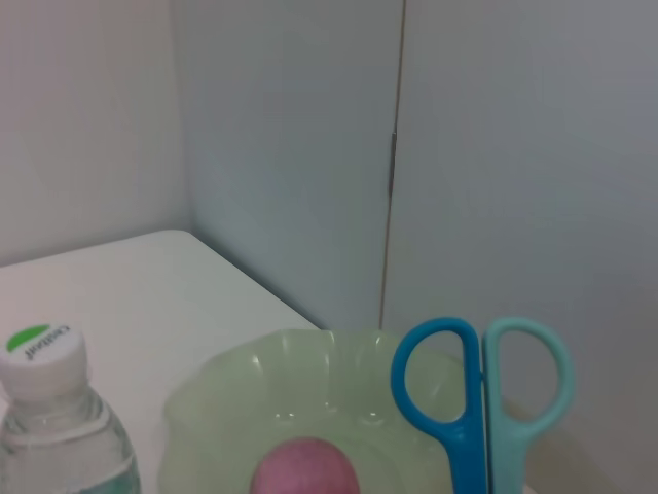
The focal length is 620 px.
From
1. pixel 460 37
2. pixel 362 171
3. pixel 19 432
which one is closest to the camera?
pixel 19 432

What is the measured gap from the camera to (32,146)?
667 mm

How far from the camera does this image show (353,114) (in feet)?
1.55

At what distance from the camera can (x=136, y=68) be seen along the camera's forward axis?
701 mm

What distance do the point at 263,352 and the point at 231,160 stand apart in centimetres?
27.2

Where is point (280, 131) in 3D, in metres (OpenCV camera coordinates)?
(-0.051, -0.108, 0.570)

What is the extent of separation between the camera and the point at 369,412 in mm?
462

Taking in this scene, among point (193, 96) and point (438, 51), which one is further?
point (193, 96)

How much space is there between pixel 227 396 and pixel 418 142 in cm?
21.7

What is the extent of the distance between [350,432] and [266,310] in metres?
0.20

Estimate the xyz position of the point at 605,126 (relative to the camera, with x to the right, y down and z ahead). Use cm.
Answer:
(13.3, -6.1, 31.1)

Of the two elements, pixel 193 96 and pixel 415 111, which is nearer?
pixel 415 111

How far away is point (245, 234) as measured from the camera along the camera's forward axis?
68.8cm

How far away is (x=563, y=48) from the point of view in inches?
12.55

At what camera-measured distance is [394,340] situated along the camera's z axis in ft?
1.56

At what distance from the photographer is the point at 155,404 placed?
0.48 m

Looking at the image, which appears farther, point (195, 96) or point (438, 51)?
point (195, 96)

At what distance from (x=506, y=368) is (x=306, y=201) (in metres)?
0.24

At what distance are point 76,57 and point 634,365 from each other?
1.967 feet

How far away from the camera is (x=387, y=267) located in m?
0.49

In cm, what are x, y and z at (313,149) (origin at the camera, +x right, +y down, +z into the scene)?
(-2.0, -8.5, 53.2)

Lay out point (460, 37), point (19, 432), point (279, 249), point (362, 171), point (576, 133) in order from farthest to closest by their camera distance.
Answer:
point (279, 249) → point (362, 171) → point (460, 37) → point (576, 133) → point (19, 432)

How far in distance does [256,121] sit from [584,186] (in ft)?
1.16
